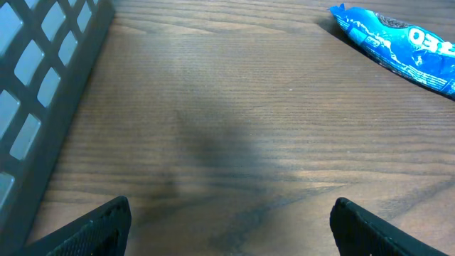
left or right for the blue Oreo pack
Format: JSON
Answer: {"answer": "right"}
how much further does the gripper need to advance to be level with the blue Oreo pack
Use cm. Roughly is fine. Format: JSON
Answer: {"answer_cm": 18}
